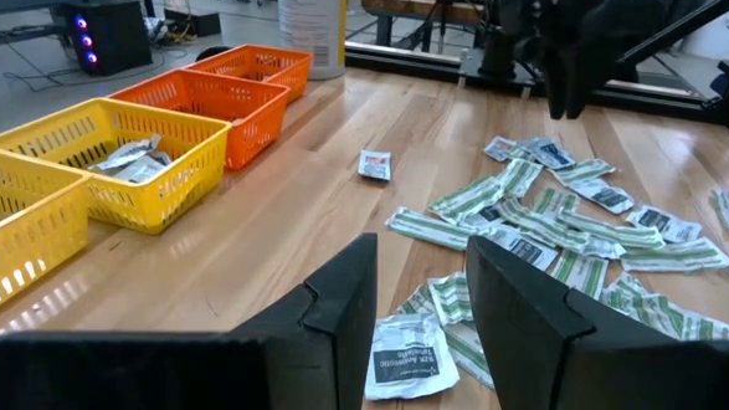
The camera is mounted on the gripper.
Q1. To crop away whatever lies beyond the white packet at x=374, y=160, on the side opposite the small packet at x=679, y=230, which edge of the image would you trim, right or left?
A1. left

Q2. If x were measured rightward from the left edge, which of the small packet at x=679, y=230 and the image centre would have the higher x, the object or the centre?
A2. the object

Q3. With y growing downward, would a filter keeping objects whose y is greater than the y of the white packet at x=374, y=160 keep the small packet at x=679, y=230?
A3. yes

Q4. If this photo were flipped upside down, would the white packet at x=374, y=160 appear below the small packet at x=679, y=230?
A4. yes

